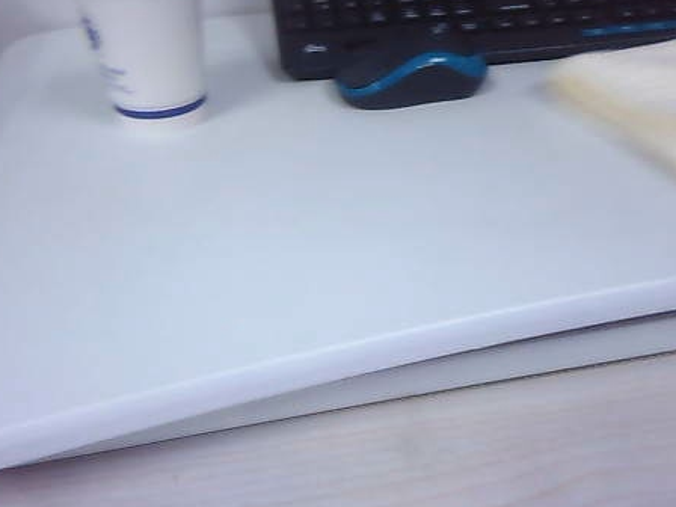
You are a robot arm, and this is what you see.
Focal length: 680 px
- Give me the depth of the wood desk at (492, 495).
(A) 249mm
(B) 130mm
(C) 68mm
- (A) 249mm
- Give me the depth of the spot at pixel (510, 385).
(A) 293mm
(B) 178mm
(C) 483mm
- (A) 293mm
- Give me the depth of the spot at pixel (430, 264).
(A) 265mm
(B) 527mm
(C) 1049mm
- (A) 265mm
- Give me the depth of the spot at pixel (537, 483).
(A) 71mm
(B) 479mm
(C) 134mm
(D) 253mm
- (D) 253mm
